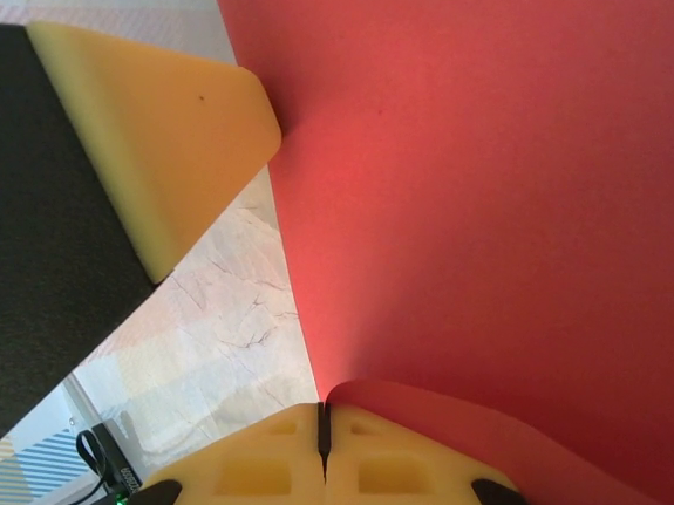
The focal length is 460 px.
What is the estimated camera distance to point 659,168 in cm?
4.8

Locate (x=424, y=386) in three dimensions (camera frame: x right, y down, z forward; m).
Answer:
(0.015, 0.024, 0.082)

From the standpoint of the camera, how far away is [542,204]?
58 mm

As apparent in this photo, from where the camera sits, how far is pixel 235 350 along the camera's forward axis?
0.140 m

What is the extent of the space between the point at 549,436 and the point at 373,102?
56mm

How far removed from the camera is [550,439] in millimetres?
65

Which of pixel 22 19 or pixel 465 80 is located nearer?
pixel 465 80

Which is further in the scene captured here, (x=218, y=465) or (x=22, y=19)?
(x=22, y=19)

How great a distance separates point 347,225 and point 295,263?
2.0 centimetres

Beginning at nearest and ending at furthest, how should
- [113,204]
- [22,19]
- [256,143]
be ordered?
1. [113,204]
2. [256,143]
3. [22,19]

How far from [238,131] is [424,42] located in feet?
0.105

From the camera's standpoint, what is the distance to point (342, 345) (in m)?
0.096

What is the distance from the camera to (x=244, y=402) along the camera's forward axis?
14.6cm

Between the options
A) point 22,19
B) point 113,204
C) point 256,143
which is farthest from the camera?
point 22,19

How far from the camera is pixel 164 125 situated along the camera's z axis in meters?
0.061

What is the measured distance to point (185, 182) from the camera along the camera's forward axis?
63 millimetres

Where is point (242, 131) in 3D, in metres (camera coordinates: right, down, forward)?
(-0.016, -0.020, 0.076)

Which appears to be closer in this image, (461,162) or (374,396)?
(461,162)

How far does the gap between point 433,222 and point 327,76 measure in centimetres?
3.1

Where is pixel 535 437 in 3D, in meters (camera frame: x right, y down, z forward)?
(0.028, 0.026, 0.066)

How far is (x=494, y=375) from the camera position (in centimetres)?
7.0

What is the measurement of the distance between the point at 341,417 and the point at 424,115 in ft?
0.173

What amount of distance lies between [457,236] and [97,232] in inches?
1.93
